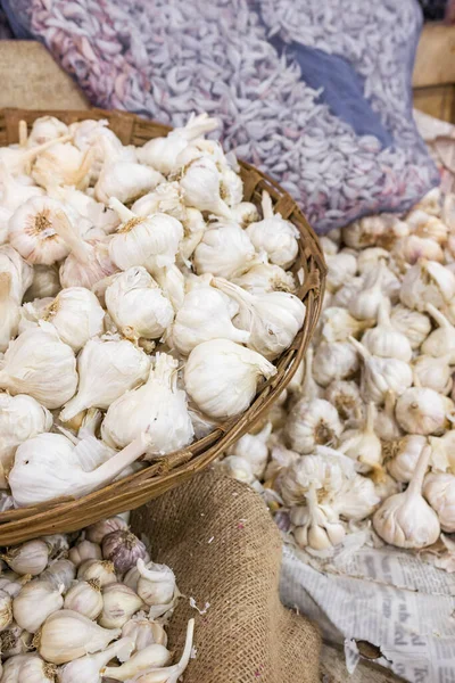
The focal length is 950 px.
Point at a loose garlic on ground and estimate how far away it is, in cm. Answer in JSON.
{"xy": [408, 513], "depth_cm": 74.9}
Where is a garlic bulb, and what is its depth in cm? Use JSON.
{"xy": [64, 469], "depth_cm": 56.1}
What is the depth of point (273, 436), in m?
0.83
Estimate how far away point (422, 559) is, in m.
0.76
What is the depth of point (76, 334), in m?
0.62
